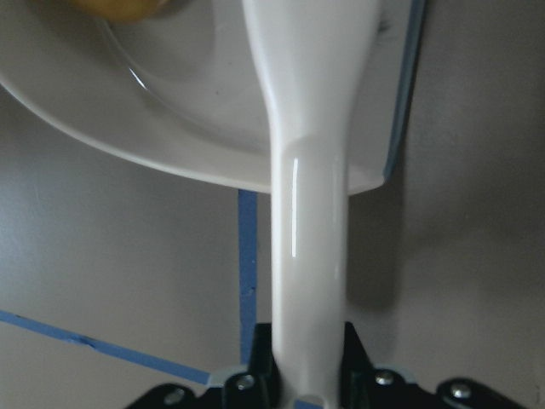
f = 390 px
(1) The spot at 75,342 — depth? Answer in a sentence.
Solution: Seen from the camera, the spot at 75,342 lies at a depth of 10.6 in.
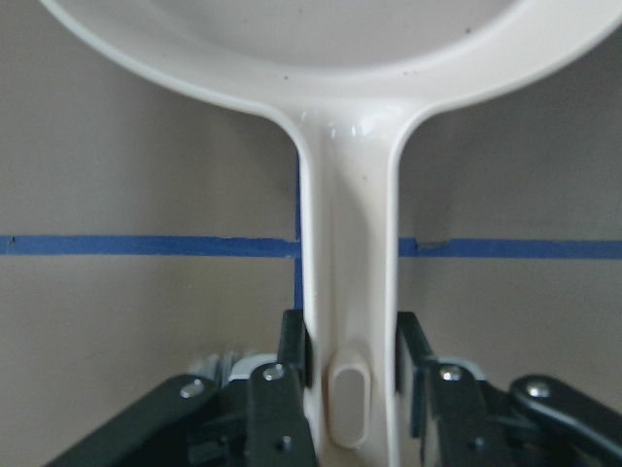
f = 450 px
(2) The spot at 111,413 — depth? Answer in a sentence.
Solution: Seen from the camera, the spot at 111,413 lies at a depth of 9.3 in.
